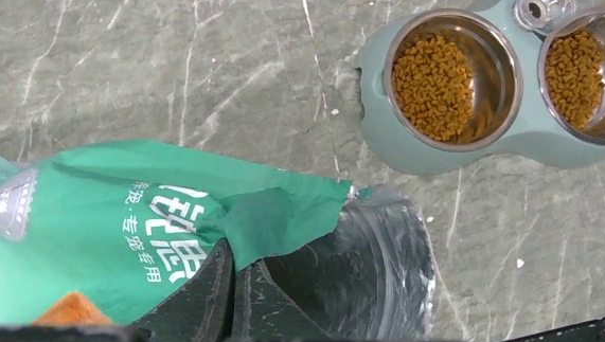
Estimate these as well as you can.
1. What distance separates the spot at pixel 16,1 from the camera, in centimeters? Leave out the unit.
40.6
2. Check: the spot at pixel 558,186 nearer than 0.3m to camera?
No
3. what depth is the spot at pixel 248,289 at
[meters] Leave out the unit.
0.097
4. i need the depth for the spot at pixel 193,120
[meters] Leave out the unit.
0.428
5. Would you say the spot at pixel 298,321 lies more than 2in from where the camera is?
Yes
